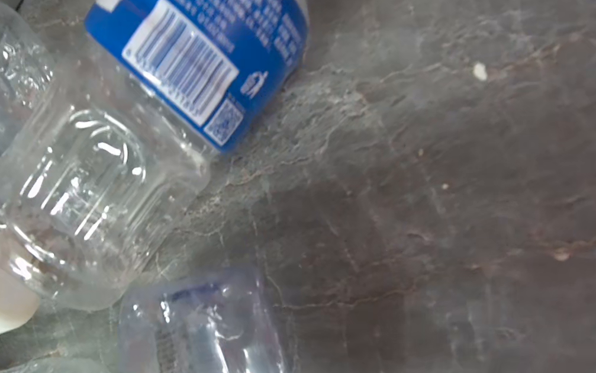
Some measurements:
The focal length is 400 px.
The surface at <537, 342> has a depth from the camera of 14.9 centimetres.
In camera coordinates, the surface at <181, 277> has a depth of 16.2 centimetres.
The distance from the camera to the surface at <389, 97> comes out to 16.7 centimetres.
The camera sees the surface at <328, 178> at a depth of 16.4 centimetres.
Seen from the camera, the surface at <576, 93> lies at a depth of 16.1 centimetres.
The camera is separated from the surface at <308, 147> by 16.7 centimetres.
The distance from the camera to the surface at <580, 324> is 14.9 centimetres.
